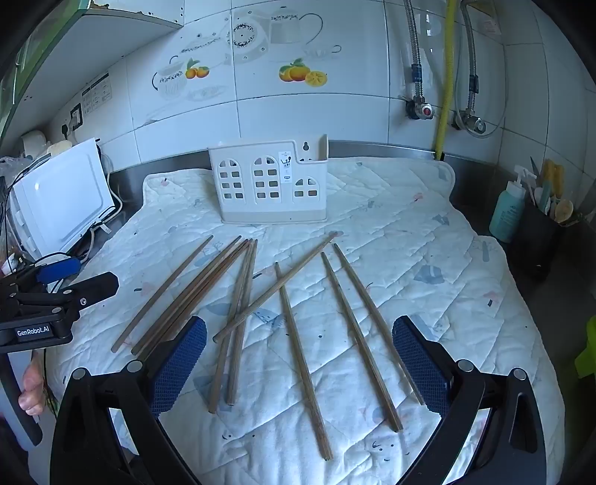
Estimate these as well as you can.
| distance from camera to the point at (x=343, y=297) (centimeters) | 24.8 |
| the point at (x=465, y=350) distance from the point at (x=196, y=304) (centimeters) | 30.5 |
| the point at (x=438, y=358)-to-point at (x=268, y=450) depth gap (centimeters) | 5.9 |
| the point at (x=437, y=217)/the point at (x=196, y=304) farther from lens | point at (x=437, y=217) |
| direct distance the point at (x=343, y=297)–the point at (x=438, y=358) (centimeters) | 18.1 |
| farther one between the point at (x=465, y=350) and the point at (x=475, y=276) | point at (x=475, y=276) |
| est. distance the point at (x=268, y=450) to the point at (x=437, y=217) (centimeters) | 45.6 |
